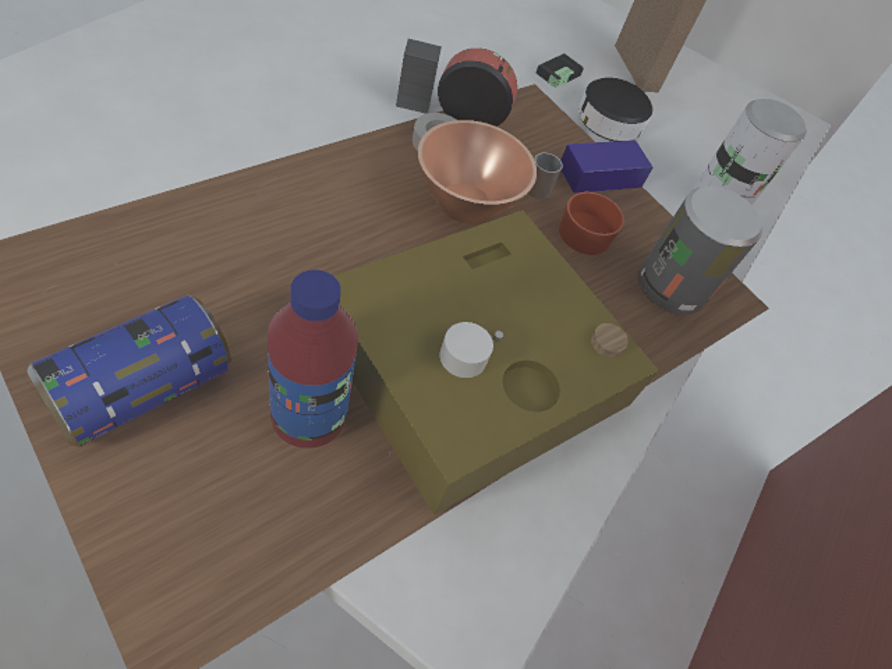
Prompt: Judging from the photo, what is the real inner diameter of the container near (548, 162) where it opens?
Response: 28 millimeters

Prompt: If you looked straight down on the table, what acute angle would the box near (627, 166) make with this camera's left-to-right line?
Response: 17 degrees

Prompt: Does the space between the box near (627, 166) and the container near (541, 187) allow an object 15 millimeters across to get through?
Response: yes

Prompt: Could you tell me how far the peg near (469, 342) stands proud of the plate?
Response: 21 millimeters

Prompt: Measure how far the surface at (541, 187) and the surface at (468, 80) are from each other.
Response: 140 millimeters

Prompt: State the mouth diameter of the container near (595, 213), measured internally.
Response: 57 millimeters

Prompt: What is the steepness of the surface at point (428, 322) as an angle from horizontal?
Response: 0 degrees

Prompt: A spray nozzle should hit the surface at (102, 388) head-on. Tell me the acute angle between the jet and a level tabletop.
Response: 52 degrees

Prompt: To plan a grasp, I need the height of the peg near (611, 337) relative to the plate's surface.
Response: 9 millimeters

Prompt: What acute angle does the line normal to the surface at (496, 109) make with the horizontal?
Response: 0 degrees

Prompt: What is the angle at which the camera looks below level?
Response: 54 degrees

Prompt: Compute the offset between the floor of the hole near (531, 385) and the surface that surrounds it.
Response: 10 millimeters

